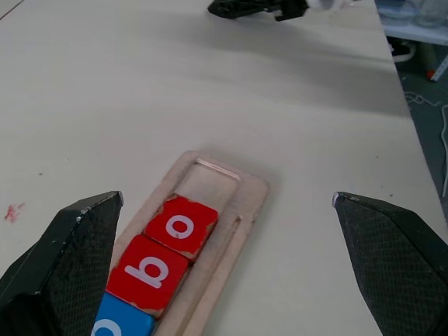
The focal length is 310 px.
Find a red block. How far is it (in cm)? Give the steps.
Location: (148, 271)
Edge pixels: (130, 304), (161, 246)
Apparent size = √((161 - 130)² + (304 - 246)²) = 66 px
Real size ≈ 3.1 cm
Depth = focal length × real size / apparent size = 310 × 3.1 / 66 = 14.6 cm
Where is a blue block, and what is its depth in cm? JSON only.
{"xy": [123, 329], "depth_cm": 13.5}
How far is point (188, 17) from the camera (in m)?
0.316
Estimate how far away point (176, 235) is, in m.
0.162
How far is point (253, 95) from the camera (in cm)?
24.5
